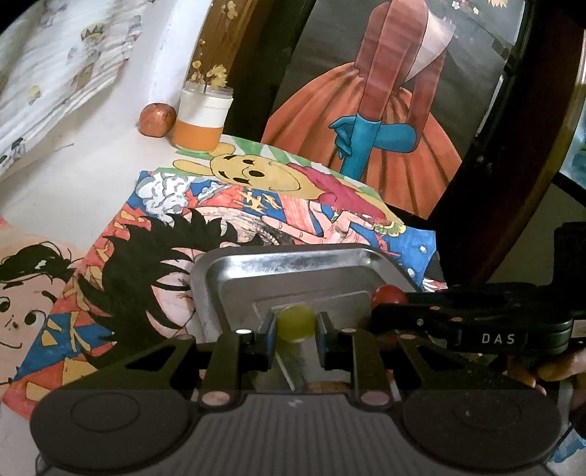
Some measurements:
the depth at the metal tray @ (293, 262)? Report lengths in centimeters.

23.4 cm

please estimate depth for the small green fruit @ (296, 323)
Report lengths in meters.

0.153 m

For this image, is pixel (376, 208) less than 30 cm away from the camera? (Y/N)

N

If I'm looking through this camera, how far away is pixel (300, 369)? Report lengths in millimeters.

162 mm

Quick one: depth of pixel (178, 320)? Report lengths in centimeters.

15.7 cm

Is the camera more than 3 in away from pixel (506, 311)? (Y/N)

Y

